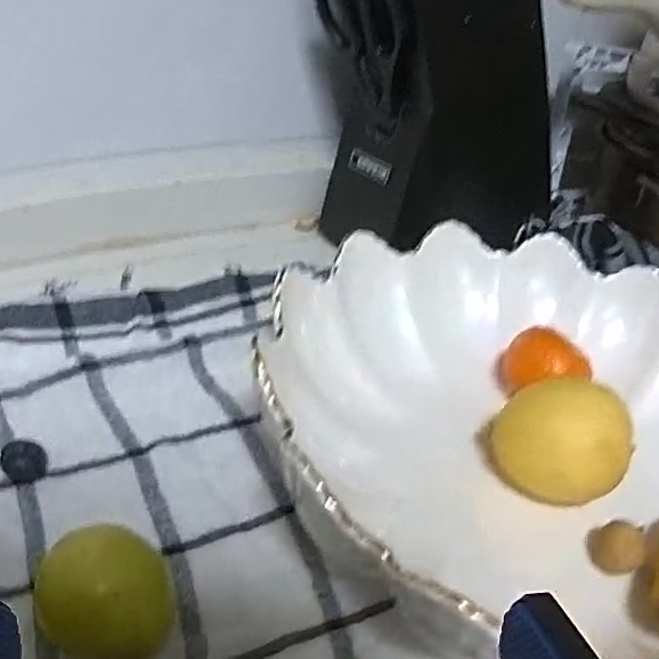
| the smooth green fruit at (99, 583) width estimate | 4.8 cm |
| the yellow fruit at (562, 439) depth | 27.2 cm |
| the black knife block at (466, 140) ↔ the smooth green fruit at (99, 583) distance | 35.9 cm |
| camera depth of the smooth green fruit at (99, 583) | 21.5 cm |
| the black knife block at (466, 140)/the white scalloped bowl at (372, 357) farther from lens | the black knife block |
